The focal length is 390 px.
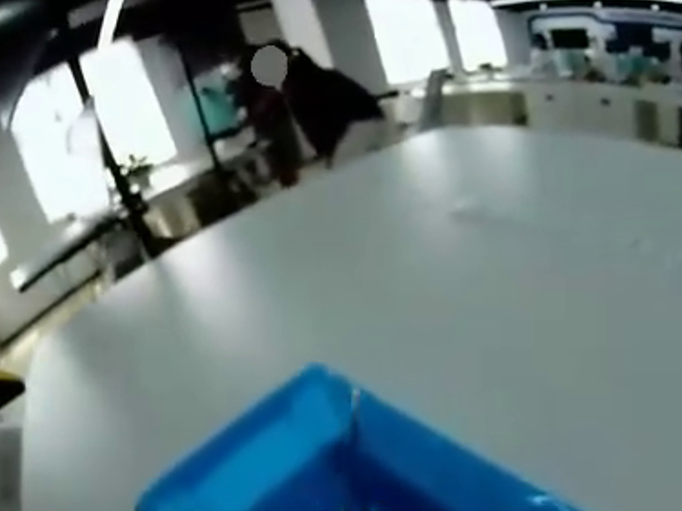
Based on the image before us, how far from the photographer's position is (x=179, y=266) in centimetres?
59.7

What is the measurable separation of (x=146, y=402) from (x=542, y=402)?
0.313 m

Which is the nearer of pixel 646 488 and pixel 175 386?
pixel 646 488

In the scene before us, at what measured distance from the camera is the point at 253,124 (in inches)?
80.84

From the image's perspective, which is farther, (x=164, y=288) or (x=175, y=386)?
(x=164, y=288)

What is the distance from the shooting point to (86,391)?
1.108 feet

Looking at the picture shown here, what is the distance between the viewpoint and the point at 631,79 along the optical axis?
325.3 centimetres

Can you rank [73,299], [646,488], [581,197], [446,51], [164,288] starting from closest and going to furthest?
[646,488]
[581,197]
[164,288]
[73,299]
[446,51]

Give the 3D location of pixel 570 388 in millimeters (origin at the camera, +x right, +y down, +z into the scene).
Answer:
(138, 74, 192)

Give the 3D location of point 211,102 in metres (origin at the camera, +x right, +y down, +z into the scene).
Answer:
(-0.610, -0.758, 1.688)

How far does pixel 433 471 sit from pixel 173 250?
672 mm

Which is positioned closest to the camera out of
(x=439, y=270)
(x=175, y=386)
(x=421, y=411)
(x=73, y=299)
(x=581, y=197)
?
(x=421, y=411)

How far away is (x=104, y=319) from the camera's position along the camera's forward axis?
1.673 feet

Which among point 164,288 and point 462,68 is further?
point 462,68

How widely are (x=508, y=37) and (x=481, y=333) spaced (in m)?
6.310

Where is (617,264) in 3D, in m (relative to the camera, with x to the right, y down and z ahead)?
(0.251, -0.004, 0.288)

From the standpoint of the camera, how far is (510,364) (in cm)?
22.5

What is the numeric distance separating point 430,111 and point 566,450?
1851 millimetres

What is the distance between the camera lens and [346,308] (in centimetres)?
33.9

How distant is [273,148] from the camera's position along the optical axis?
2284mm

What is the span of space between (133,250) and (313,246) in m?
2.040

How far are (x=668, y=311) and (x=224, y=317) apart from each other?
1.361ft

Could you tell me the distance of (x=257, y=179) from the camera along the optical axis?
2.346m
